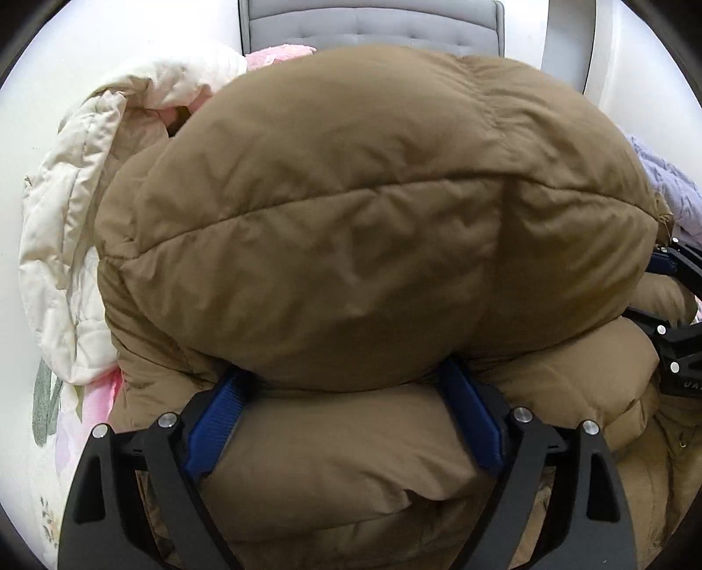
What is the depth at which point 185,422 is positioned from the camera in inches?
2.54

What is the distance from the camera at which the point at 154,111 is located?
0.183 m

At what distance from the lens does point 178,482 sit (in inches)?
1.70

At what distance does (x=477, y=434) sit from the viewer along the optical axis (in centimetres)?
6.8

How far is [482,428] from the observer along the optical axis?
66 mm

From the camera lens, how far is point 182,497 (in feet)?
0.128

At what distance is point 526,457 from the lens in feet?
0.161

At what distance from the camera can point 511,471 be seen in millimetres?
46

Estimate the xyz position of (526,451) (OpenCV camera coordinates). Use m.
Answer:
(0.047, 0.042, 0.051)

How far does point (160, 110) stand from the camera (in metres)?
0.191
